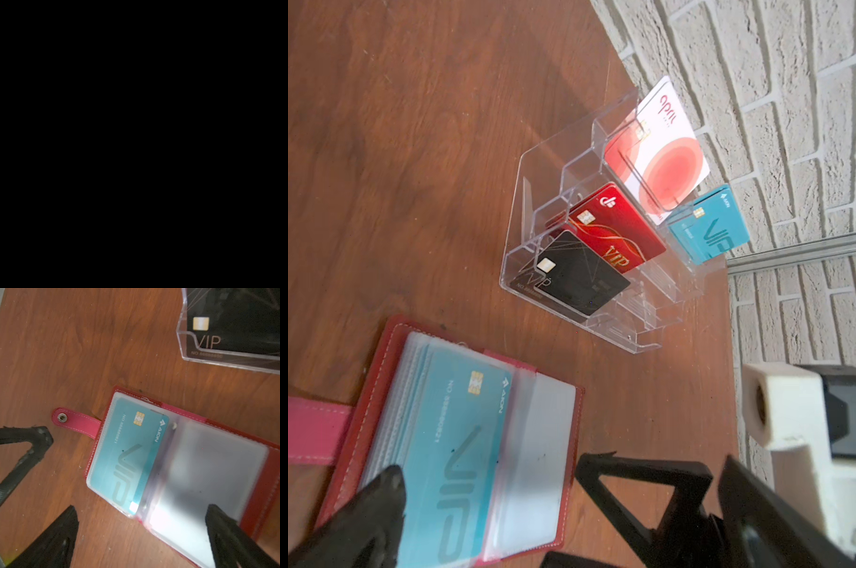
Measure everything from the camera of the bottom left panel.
How far must I translate sideways so my jaws align with the card holder at (275, 467)? A rough figure will do. Tell me briefly.
Just about 9 centimetres right.

In the wrist image, what vertical offset does the card holder at (275, 467) have from the end effector's pointing axis? A rough figure will do. Answer in a sentence.
It's 2 centimetres up.

What is the depth gap between the gripper fingertips and the card holder at (275, 467), along the approach direction only? A rough figure will do. Tell me briefly.
Around 2 centimetres to go.

